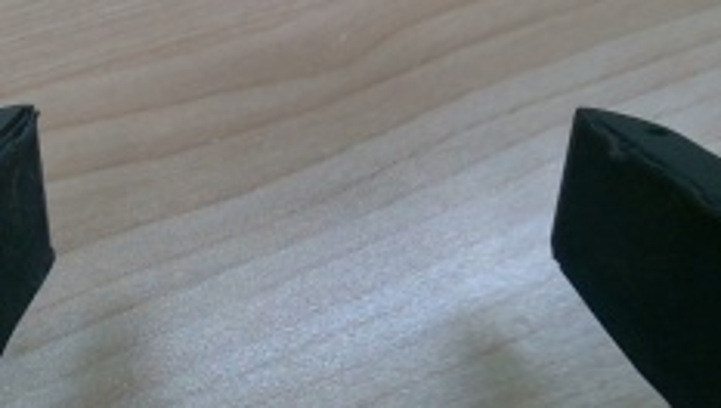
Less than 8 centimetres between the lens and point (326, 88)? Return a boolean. false
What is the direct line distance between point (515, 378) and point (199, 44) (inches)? 3.7 inches
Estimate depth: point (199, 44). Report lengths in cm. 14.8 centimetres
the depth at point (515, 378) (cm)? 11.9 centimetres
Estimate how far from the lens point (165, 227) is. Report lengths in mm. 126 millimetres
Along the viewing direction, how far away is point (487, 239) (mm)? 131 millimetres
